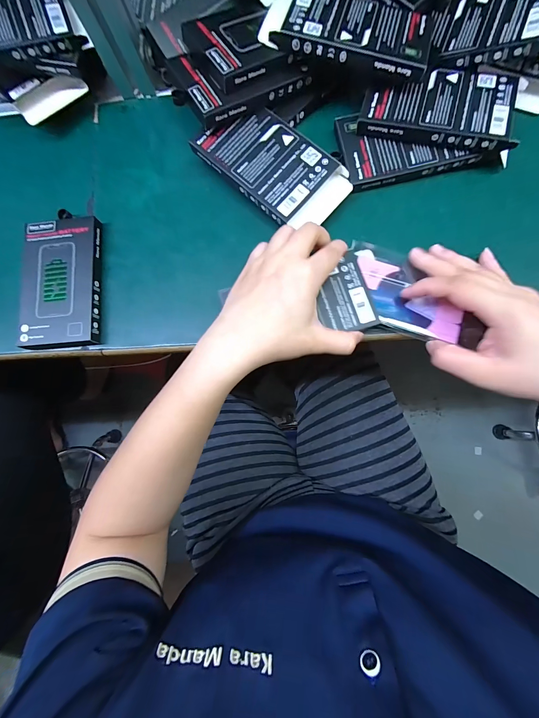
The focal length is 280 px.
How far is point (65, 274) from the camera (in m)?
0.28
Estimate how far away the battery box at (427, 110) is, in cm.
27.0
